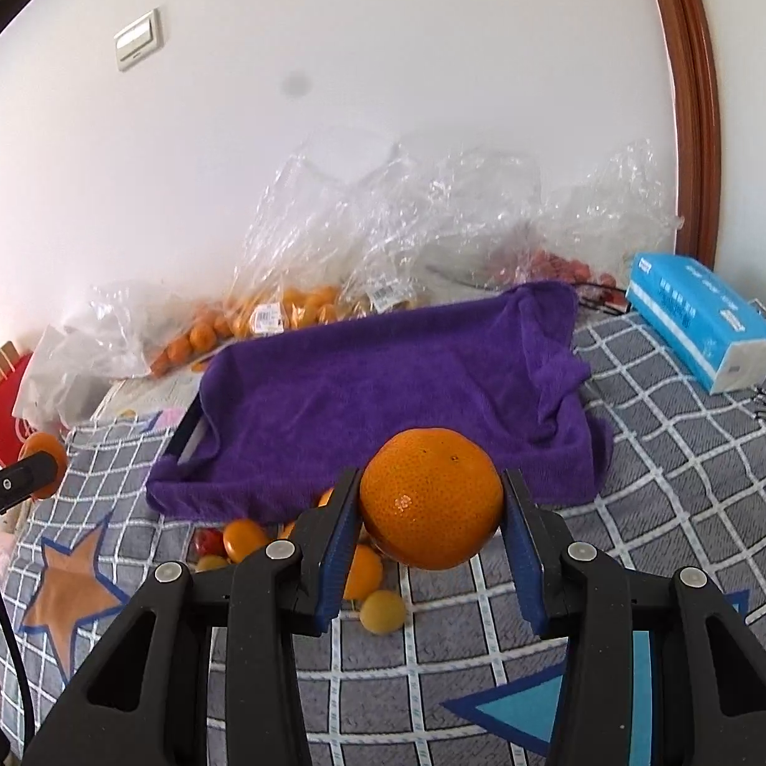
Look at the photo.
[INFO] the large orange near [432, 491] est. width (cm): 4
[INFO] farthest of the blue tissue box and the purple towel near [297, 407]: purple towel
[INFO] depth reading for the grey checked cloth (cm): 18
